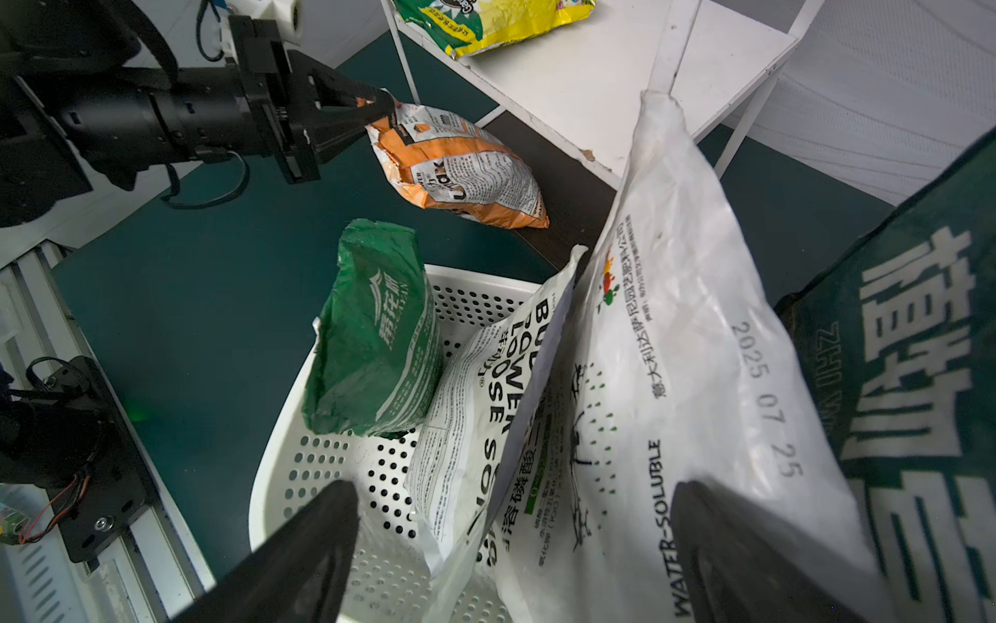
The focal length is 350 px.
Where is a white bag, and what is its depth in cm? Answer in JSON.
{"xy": [676, 398], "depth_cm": 10.7}
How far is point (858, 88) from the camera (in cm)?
38.9
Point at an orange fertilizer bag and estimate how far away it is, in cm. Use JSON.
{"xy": [451, 167], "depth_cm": 30.0}
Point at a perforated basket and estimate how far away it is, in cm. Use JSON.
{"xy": [306, 459], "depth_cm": 28.5}
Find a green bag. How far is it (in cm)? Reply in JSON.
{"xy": [378, 351], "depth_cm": 21.2}
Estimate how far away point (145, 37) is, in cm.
20.8
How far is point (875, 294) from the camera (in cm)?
12.0
